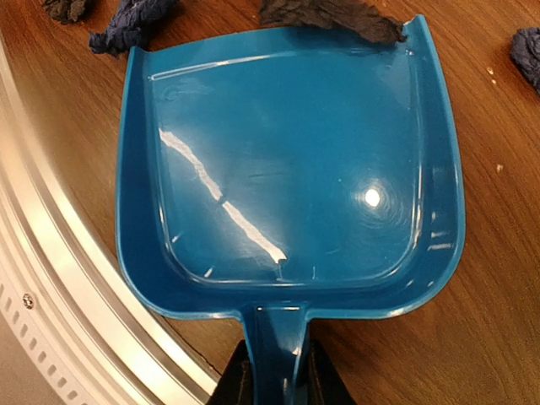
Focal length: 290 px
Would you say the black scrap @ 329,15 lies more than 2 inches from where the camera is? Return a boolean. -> True
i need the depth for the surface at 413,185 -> Somewhere near 10 centimeters.
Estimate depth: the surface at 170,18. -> Close to 11 centimeters.
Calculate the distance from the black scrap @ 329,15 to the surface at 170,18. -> It comes to 7 centimeters.
